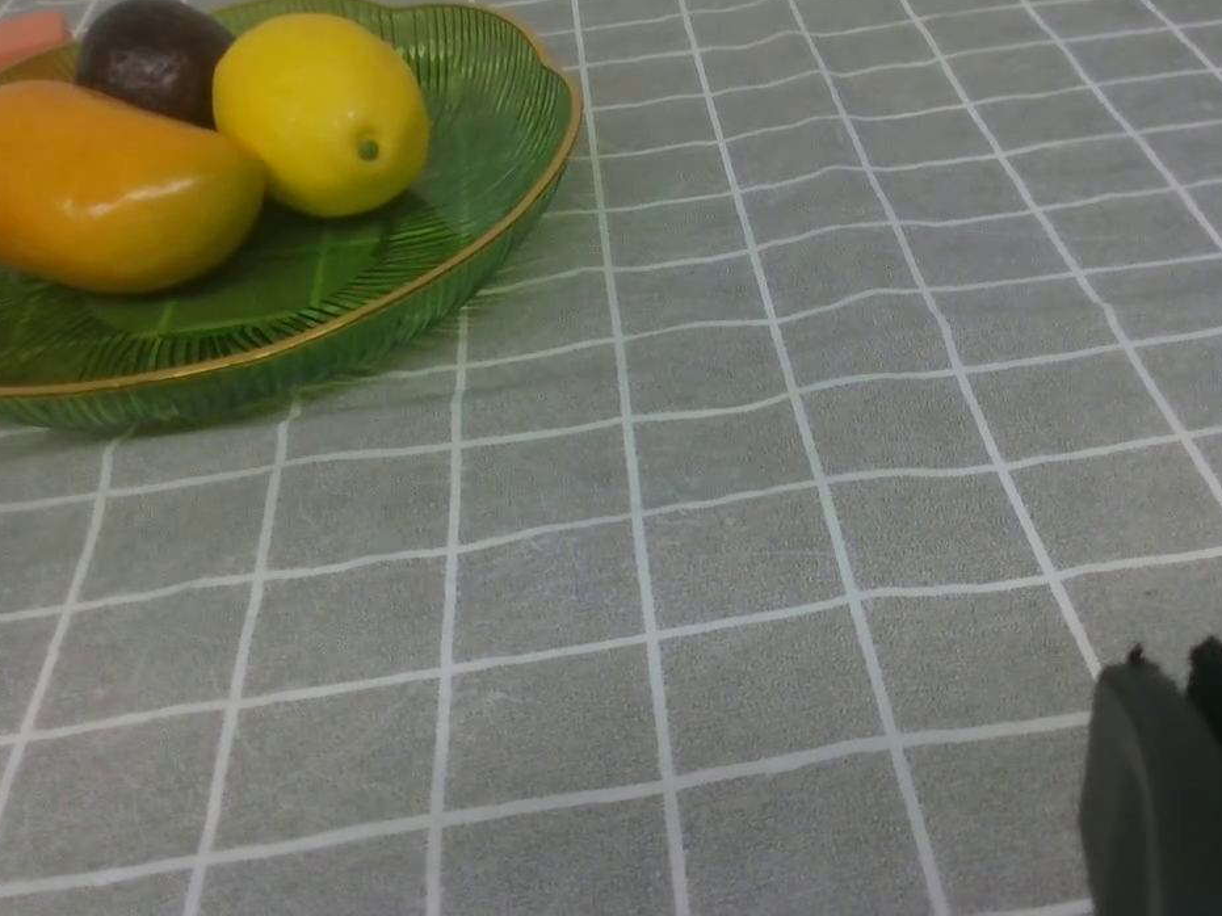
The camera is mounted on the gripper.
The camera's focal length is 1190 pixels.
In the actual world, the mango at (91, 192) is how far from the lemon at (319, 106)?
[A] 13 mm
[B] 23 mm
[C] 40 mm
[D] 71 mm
[D]

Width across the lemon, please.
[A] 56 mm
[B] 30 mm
[A]

